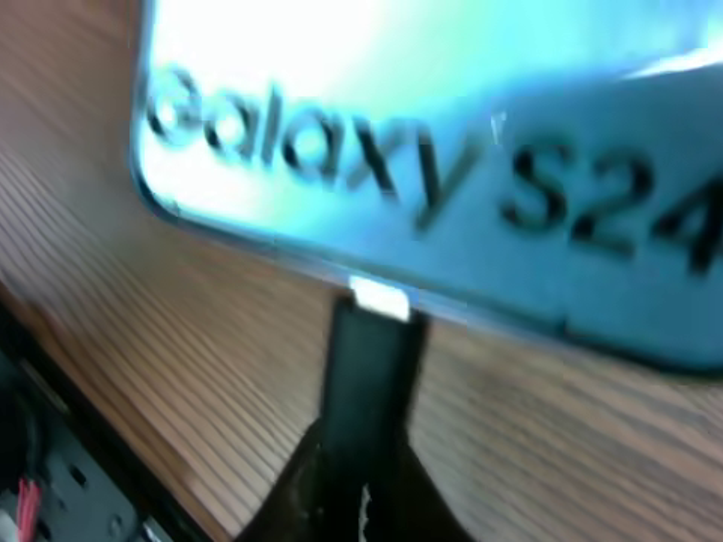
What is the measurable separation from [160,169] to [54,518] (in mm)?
304

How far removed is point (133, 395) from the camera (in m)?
0.29

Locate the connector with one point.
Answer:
[371,362]

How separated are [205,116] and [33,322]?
34.2cm

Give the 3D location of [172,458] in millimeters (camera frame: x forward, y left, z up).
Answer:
(281, 108, -108)

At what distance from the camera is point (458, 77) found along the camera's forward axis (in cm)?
4.7

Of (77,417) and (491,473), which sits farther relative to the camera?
(77,417)

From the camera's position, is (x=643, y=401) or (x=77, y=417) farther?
(x=77, y=417)

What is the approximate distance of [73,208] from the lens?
320 millimetres

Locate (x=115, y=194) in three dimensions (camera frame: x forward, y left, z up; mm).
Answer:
(308, 155, 48)

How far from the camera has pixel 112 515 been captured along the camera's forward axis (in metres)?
0.26

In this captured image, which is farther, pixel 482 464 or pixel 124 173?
pixel 124 173

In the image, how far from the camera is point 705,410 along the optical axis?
0.19 meters

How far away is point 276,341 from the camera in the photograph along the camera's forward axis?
0.26 metres

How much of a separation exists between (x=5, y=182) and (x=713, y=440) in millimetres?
441

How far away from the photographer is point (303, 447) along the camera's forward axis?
7.8 cm

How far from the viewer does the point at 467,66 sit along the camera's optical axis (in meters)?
0.05

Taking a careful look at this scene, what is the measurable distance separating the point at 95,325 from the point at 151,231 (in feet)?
0.24
